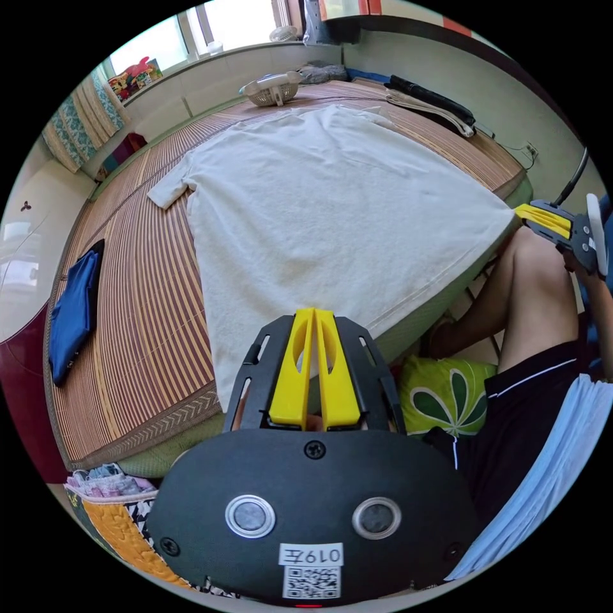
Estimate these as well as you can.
Judge whether the surface at x=191, y=307 lies more than 3.8 in away from the camera. Answer in JSON.

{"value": true}

Quick one: how much further out is the surface at x=411, y=214 than the surface at x=176, y=334 in inches? Answer in JSON.

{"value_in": 1.3}

Give the depth of the surface at x=156, y=336 relative to the camera. Report lengths in inches. Answer in JSON.

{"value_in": 8.8}

Estimate how far the surface at x=176, y=334 lies from the surface at x=156, y=336 in the physical scene. Report lengths in inches. Answer in JSON.

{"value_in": 1.9}

